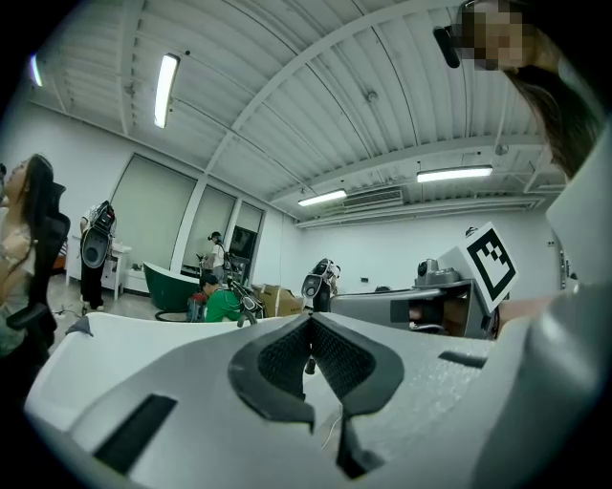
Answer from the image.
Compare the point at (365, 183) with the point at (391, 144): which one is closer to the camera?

Should be the point at (391, 144).

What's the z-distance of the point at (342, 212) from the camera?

It's 12.1 ft away.

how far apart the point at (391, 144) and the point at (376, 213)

5.2 ft or so.

